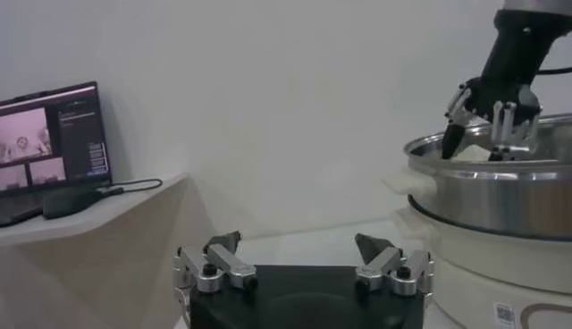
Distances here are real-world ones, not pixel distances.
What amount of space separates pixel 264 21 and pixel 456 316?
647 millimetres

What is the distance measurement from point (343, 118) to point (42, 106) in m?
0.741

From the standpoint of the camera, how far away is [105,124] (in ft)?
2.419

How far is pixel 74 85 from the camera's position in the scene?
727 millimetres

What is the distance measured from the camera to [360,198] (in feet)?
2.340

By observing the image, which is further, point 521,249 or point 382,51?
point 382,51

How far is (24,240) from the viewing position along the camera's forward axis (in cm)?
43.1

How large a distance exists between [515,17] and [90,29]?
32.65 inches

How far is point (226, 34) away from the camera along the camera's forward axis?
0.672m

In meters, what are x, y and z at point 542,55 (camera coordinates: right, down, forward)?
(0.262, -0.113, 0.300)

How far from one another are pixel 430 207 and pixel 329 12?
48.5 centimetres

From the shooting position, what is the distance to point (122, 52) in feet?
2.299

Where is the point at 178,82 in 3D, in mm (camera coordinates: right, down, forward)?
(-262, -199, 702)

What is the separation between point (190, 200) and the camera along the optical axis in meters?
0.756

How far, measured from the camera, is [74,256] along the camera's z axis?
2.692 ft

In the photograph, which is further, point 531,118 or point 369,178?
point 369,178

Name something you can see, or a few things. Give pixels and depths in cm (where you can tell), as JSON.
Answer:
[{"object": "laptop", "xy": [48, 147], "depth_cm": 72.7}, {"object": "steamer", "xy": [500, 193], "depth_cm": 28.4}, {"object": "pale bun", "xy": [474, 155]}, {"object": "side table", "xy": [107, 205], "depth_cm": 51.4}]

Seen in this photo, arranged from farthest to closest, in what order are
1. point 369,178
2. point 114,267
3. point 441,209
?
1. point 114,267
2. point 369,178
3. point 441,209
